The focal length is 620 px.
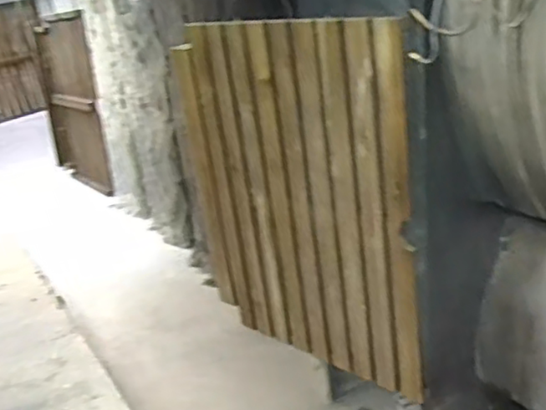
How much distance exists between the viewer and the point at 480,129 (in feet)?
6.773

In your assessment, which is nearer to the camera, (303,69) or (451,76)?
(303,69)

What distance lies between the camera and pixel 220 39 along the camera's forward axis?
1276 mm

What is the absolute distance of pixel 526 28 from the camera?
65.78 inches

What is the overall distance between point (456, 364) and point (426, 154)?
2.930 ft

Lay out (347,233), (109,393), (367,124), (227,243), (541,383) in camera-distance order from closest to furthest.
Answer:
(367,124)
(347,233)
(227,243)
(541,383)
(109,393)

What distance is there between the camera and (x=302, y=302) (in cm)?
140.7

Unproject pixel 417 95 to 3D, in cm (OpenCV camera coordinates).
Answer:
(48.0, -36.2, 204.2)

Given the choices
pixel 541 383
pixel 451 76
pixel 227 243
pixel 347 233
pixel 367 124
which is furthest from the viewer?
pixel 541 383

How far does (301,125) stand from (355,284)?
339 millimetres

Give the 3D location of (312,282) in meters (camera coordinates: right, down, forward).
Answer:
(0.086, 0.169, 1.359)

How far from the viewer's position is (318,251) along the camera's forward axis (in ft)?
4.275

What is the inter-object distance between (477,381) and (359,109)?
173.8 centimetres

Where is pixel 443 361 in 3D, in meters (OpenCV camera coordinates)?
(0.678, 0.623, 2.439)

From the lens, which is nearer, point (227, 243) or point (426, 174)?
point (227, 243)

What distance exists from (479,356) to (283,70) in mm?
1721

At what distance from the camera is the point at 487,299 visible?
7.786 ft

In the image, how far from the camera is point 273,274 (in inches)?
56.82

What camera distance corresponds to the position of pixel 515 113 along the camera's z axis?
182.2cm

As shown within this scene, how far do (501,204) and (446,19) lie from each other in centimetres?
70.7

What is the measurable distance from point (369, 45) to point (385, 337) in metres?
0.578

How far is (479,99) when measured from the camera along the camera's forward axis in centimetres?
194.3

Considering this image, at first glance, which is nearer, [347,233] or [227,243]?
[347,233]
